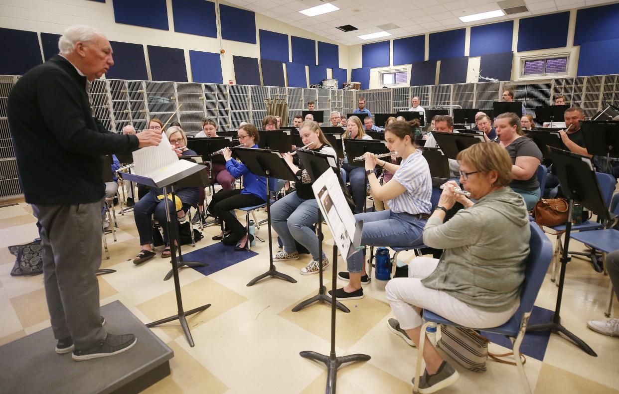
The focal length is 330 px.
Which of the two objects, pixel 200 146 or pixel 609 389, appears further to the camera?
pixel 200 146

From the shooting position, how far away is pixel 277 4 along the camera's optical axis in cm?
953

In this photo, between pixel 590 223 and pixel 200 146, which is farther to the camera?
pixel 200 146

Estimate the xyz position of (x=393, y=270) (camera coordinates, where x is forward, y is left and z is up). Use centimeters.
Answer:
(329, -83, -73)

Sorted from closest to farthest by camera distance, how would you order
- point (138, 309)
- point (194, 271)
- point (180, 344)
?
point (180, 344) → point (138, 309) → point (194, 271)

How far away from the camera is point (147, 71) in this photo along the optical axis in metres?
8.20

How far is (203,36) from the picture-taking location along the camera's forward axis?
927 centimetres

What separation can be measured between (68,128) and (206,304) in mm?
1739

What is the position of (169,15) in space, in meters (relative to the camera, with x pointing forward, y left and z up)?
(8.50, 3.57, 4.61)

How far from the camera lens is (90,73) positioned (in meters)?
1.80

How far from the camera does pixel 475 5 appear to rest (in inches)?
368

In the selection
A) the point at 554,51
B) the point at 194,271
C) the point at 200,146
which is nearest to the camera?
the point at 194,271

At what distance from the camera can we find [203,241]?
4.28m

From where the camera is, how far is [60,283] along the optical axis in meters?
1.77

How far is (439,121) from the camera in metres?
4.85

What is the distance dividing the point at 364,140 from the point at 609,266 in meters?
2.42

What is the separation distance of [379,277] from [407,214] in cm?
86

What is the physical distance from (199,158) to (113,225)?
2093mm

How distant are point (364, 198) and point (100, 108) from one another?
20.3ft

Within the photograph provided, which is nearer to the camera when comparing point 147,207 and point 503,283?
point 503,283

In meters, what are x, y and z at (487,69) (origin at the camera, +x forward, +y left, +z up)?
(11.12, -5.92, 4.24)

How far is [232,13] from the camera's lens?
32.0 ft

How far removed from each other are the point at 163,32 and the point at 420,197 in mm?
8590
